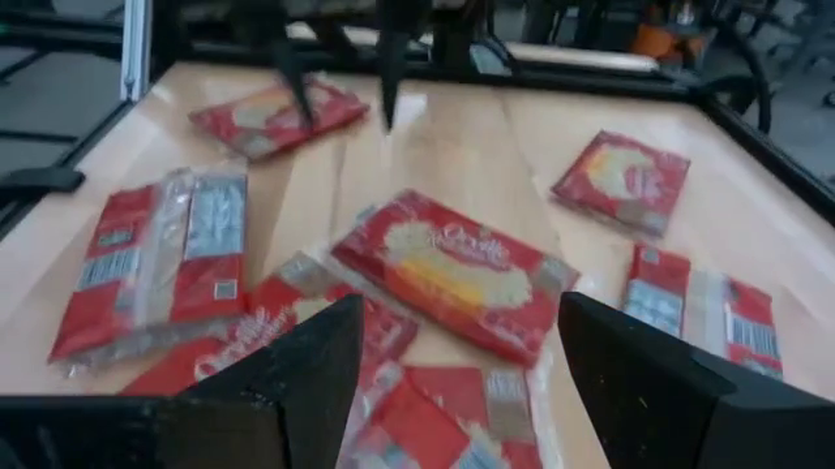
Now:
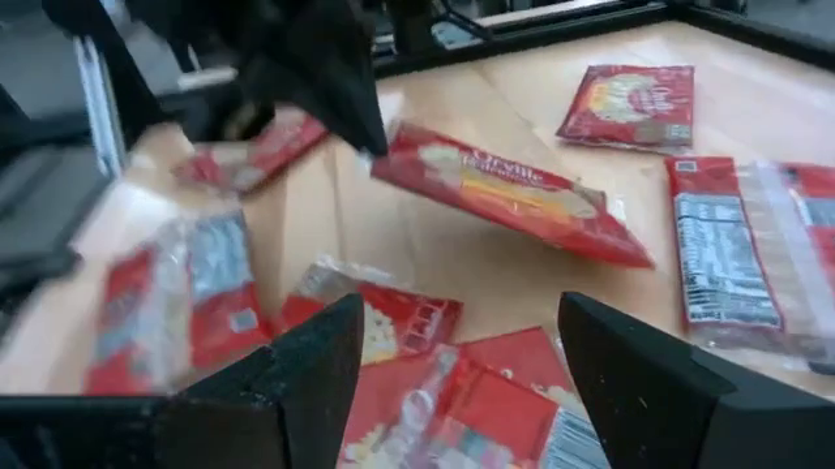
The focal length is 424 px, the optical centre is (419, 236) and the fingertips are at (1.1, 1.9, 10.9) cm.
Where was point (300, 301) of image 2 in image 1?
[279, 284]
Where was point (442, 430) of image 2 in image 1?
[372, 437]
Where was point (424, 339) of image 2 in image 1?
[379, 350]
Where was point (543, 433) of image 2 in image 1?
[453, 460]
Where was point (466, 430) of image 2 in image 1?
[391, 442]
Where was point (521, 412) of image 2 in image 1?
[440, 438]
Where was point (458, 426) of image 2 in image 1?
[385, 437]
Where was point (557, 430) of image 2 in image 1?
[464, 460]
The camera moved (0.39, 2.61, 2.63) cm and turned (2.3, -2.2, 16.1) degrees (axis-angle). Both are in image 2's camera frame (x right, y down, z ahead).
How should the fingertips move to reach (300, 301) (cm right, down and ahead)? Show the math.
In image 1: (279, 284)
Lens distortion: small
Corrected for the turn = (279, 284) rotated by (-2.3, 2.2, -16.1) degrees = (317, 335)
Parallax in y = 335 - 301 = 34 px
Pixels from centre = 335 - 236 = 99 px
Depth = (focal length · move down - pixels from centre · move ahead) / parallax = (424 · 2.61 - 99 · 2.63) / 34 = (1106.64 - 260.37) / 34 = 846.27 / 34 = 24.9 cm
Right of the camera = (x - centre x) · depth / focal length = (300 - 419) · 24.9 / 424 = -7.0 cm
Down from the camera = (y - centre y) · depth / focal length = (301 - 236) · 24.9 / 424 = 3.8 cm
From the fingertips = (right, down, depth) - fingertips = (-7.0, 3.8, 24.9) - (1.1, 1.9, 10.9) = (-8.1, 1.9, 14.0) cm
Would the fingertips close on that exact spot? no
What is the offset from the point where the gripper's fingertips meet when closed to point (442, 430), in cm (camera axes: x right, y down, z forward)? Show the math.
In image 1: (372, 437)
Lens distortion: small
Corrected for the turn = (372, 437) rotated by (-2.3, 2.2, -16.1) degrees = (448, 461)
Parallax in y = 461 - 430 = 31 px
Pixels from centre = 461 - 236 = 225 px
Depth = (focal length · move down - pixels from centre · move ahead) / parallax = (424 · 2.61 - 225 · 2.63) / 31 = (1106.64 - 591.75) / 31 = 514.89 / 31 = 16.6 cm
Right of the camera = (x - centre x) · depth / focal length = (442 - 419) · 16.6 / 424 = 0.9 cm
Down from the camera = (y - centre y) · depth / focal length = (430 - 236) · 16.6 / 424 = 7.6 cm
From the fingertips = (right, down, depth) - fingertips = (0.9, 7.6, 16.6) - (1.1, 1.9, 10.9) = (-0.2, 5.7, 5.7) cm
Would the fingertips close on that exact spot? no
